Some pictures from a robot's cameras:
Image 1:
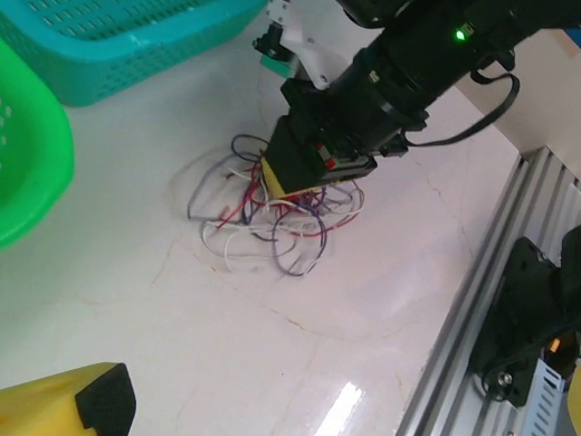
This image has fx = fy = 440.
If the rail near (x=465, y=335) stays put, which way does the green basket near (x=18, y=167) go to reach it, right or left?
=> right
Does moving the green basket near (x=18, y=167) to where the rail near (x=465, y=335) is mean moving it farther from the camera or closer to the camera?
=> farther
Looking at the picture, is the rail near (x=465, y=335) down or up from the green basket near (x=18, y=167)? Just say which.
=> down
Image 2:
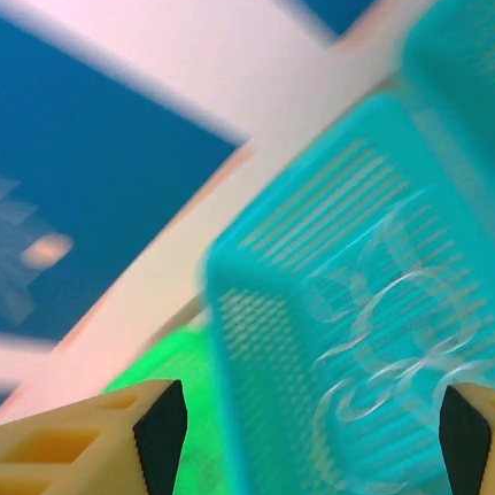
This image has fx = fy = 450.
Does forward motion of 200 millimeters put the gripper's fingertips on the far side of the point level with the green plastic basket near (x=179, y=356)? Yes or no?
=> no
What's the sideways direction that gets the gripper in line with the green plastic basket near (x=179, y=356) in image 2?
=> left
